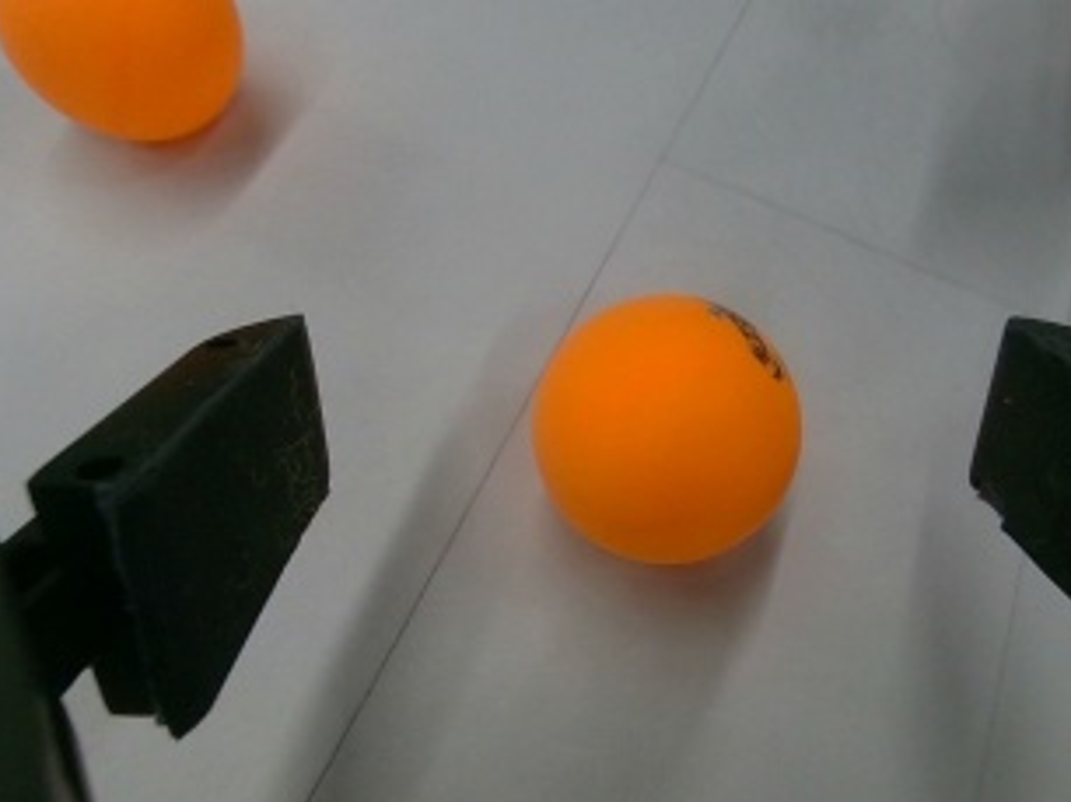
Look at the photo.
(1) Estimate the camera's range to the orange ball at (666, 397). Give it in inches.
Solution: 3.9 inches
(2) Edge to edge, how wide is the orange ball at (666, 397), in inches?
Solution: 1.5 inches
